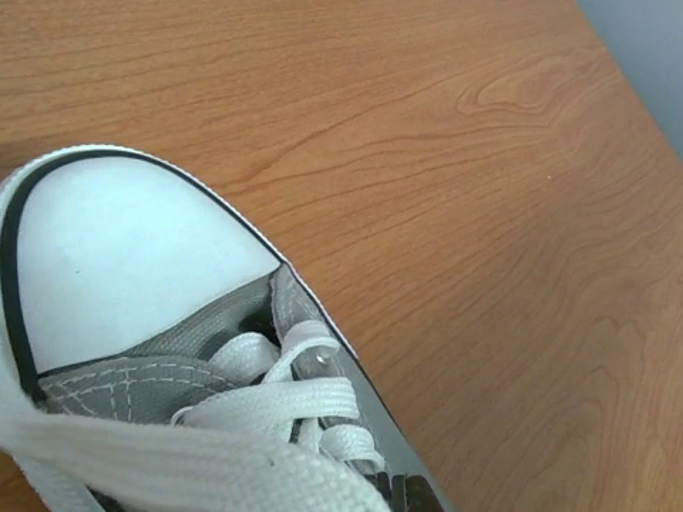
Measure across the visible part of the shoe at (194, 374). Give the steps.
Actual size ≈ 8.3 cm
Endpoints: (51, 509), (299, 277)
Apparent size = √((299 - 51)² + (509 - 277)²) = 340 px
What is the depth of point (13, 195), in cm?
12.6
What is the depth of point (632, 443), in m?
0.306
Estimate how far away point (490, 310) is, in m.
0.275
